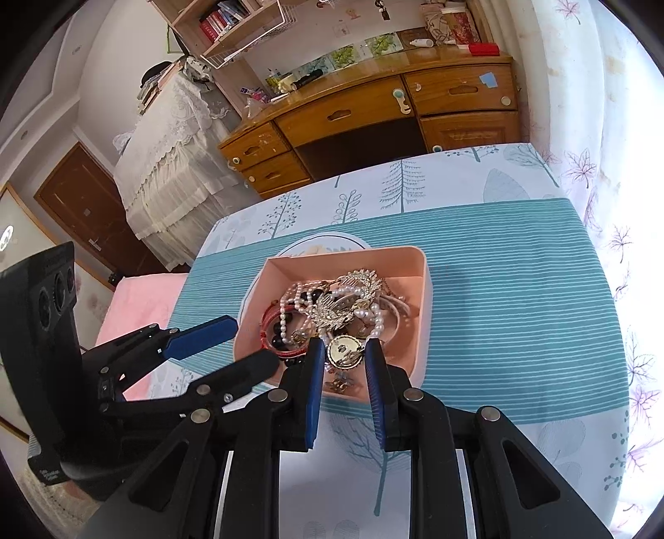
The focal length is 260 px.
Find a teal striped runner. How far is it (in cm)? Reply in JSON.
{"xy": [526, 339], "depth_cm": 16.5}
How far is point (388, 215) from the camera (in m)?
0.306
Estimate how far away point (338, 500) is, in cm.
15.8
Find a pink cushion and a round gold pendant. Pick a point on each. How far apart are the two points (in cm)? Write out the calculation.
Pink cushion: pixel (141, 302), depth: about 92.1 cm
Round gold pendant: pixel (344, 350), depth: about 13.2 cm
Offset in the image plane: about 94.9 cm
Depth offset = 92.1 - 13.2 = 78.9 cm
Straight-line distance = sqrt(offset in the image plane^2 + depth offset^2) = sqrt(94.9^2 + 78.9^2) = 123.4 cm
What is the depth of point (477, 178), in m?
0.275
